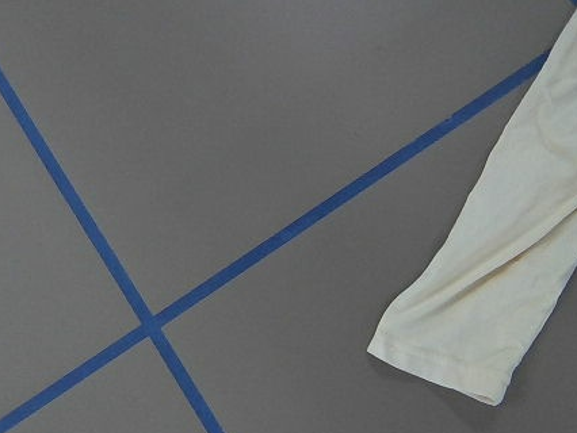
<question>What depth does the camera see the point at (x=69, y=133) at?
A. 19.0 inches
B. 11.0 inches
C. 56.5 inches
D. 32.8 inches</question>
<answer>A. 19.0 inches</answer>
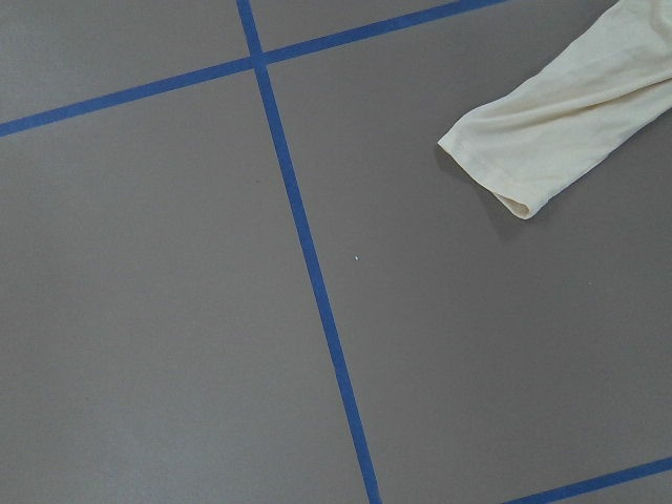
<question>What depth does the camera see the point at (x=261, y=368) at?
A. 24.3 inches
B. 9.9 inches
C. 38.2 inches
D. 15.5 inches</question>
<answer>D. 15.5 inches</answer>
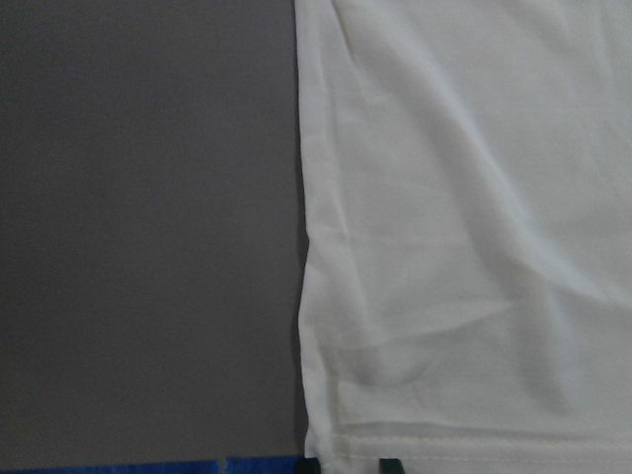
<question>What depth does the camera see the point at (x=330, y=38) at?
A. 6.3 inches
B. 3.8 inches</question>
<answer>A. 6.3 inches</answer>
